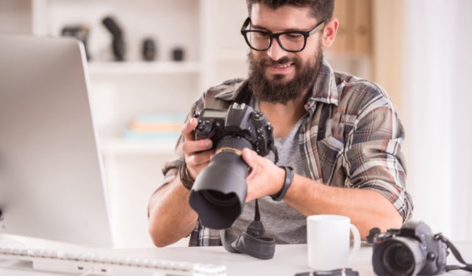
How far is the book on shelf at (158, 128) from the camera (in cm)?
409.1
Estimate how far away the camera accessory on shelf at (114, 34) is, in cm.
407.8
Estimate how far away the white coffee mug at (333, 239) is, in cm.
186.3
